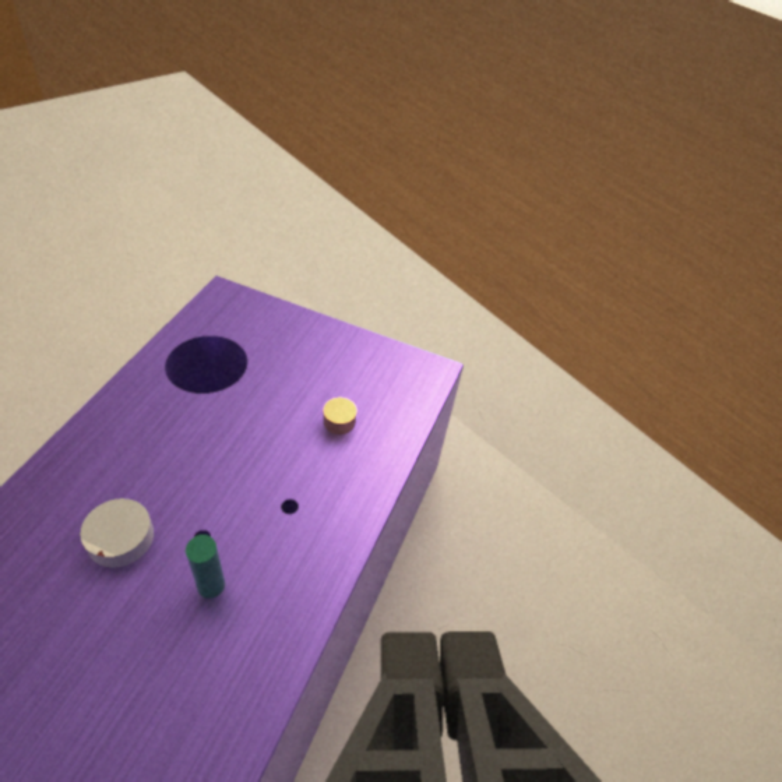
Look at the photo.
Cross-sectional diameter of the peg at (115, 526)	0.02 m
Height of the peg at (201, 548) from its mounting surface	0.02 m
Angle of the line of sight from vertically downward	42 deg
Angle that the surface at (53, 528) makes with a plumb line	90 deg
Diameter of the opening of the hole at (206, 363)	0.03 m
